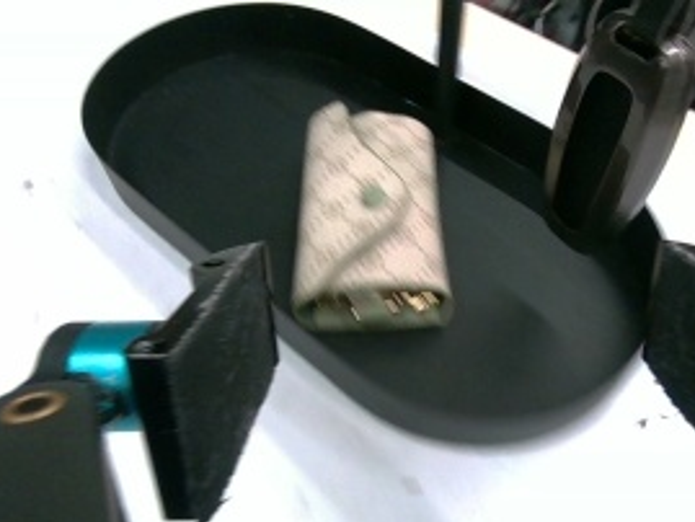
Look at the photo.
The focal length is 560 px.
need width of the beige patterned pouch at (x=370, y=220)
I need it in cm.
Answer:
6
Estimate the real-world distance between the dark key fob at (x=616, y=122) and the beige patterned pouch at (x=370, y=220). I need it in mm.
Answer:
97
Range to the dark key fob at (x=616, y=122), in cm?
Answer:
17
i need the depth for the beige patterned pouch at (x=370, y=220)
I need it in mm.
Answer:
223
